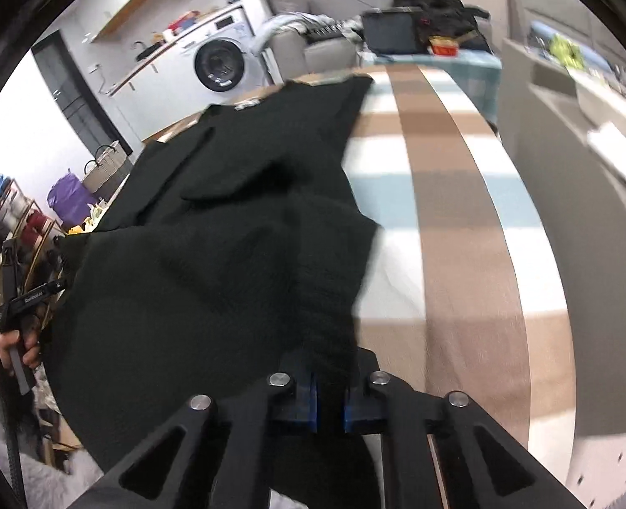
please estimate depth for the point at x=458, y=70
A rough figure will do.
The camera is 74 cm from the point at x=458, y=70.
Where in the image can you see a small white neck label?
x=248, y=104
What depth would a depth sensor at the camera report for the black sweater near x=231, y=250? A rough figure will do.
It's roughly 20 cm from the lens.
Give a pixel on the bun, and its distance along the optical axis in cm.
This image doesn't seem to have a bun in it.
